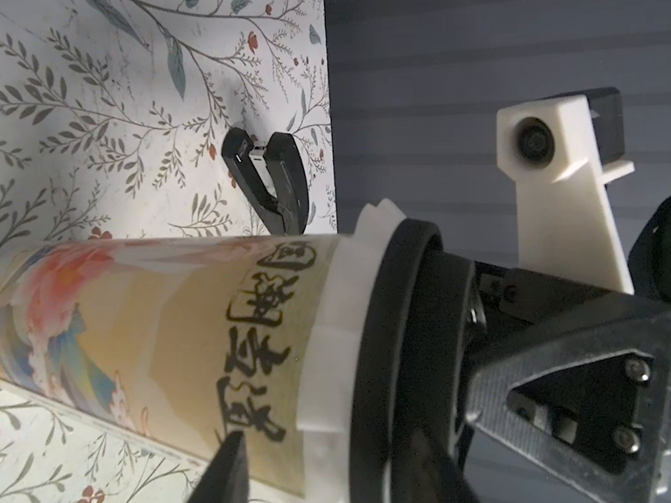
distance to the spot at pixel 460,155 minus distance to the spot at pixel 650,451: 40.0 cm.
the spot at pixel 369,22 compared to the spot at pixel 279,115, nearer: The spot at pixel 279,115.
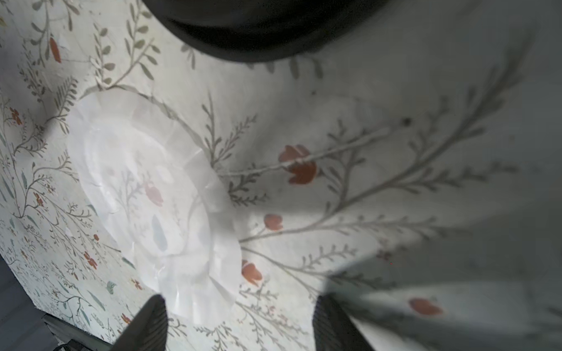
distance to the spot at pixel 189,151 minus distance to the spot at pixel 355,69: 4.0 cm.
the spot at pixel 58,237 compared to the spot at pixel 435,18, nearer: The spot at pixel 435,18.
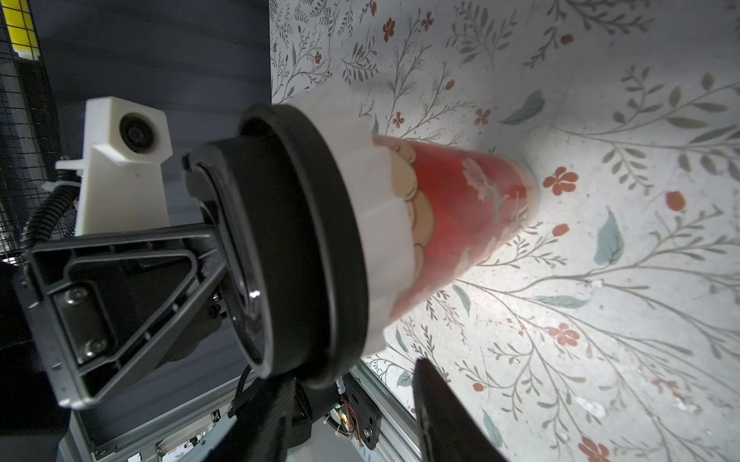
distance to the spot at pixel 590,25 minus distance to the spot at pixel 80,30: -19.9 cm.
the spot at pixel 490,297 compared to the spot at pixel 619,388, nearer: The spot at pixel 619,388.
